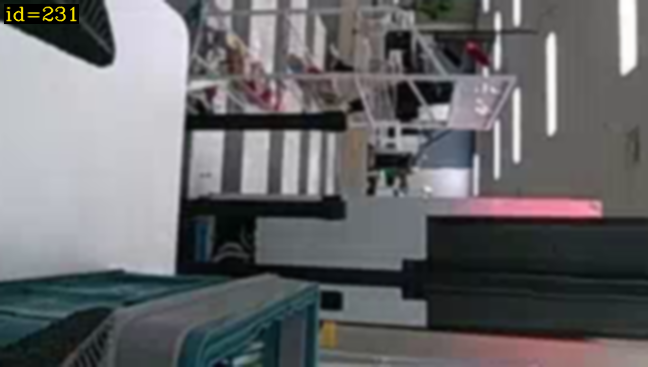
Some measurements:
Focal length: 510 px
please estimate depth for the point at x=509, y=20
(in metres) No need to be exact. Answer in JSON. {"result_m": 6.4}
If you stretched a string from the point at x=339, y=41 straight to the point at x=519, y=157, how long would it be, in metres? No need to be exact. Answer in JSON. {"result_m": 2.5}
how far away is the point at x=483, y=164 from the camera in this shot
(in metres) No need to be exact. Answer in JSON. {"result_m": 6.1}
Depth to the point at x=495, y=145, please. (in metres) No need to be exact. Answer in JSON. {"result_m": 6.1}
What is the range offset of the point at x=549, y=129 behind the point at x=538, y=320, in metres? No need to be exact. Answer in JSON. {"result_m": 4.2}
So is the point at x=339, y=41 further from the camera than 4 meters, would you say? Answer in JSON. {"result": true}
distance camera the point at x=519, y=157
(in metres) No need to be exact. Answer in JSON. {"result_m": 6.0}
